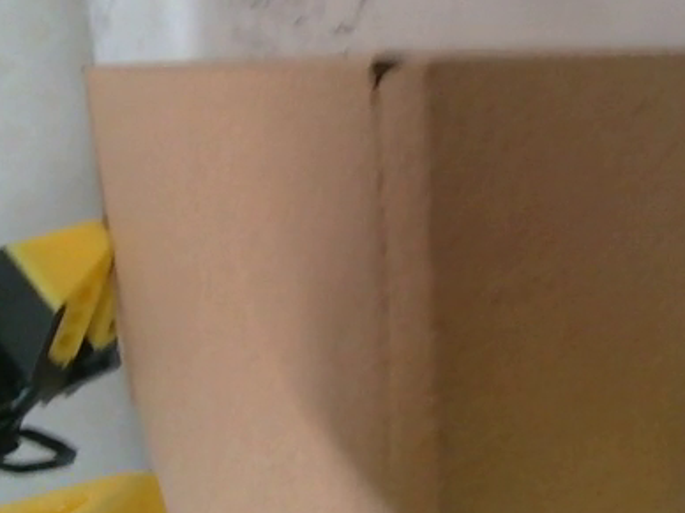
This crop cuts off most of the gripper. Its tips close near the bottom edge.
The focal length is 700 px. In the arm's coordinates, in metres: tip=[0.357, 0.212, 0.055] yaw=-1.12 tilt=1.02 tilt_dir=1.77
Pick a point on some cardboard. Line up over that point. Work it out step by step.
Cardboard: at (431, 289)
Going straight down, the gripper lands at: (445, 509)
Error right in the image ≈ 0.016 m (measured parallel to the ground, though from here the point appears left of the landing spot)
Error up in the image ≈ 0.037 m
Image right, in the arm's axes = (cos(yaw), sin(yaw)) = (cos(-1.12), sin(-1.12)) = (0.436, -0.900)
Image up, in the arm's axes = (-sin(yaw), cos(yaw)) = (0.900, 0.436)
Move = error right × image right + error up × image up = 0.016 × (0.436, -0.900) + 0.037 × (0.900, 0.436) = (0.040, 0.002) m
New position = tip + move = (0.357, 0.212) + (0.040, 0.002) = (0.397, 0.214) m
Length of the move = √(0.040² + 0.002²) = 0.040 m
Lined up before the move (within 0.02 m)? 0.040 ≥ 0.02, so no
